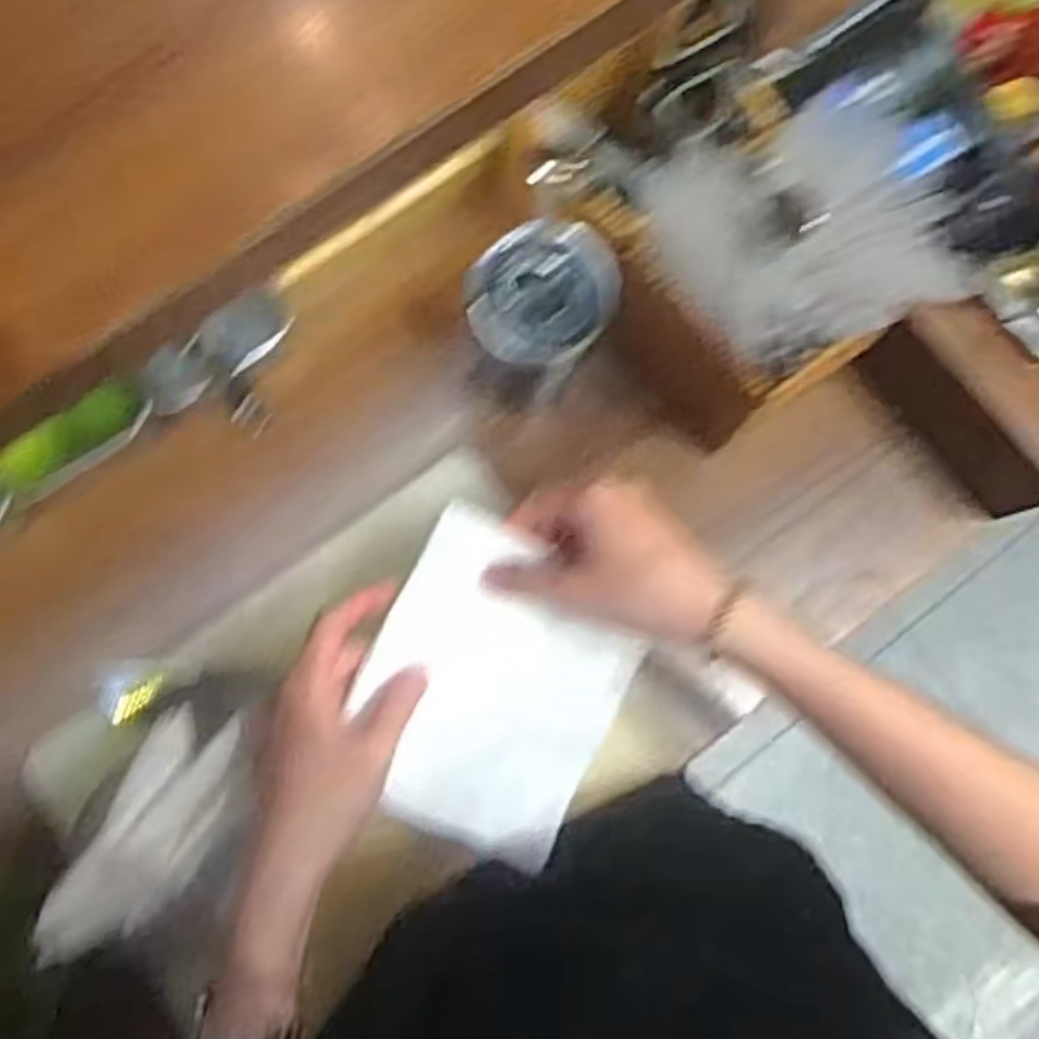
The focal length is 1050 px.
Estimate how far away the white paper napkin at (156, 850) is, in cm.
56.0
